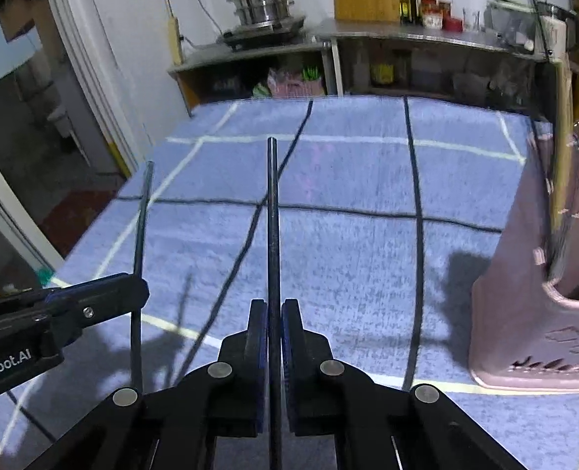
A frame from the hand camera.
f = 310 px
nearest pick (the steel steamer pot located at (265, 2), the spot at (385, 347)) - the spot at (385, 347)
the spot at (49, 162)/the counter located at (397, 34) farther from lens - the spot at (49, 162)
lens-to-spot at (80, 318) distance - 108 millimeters
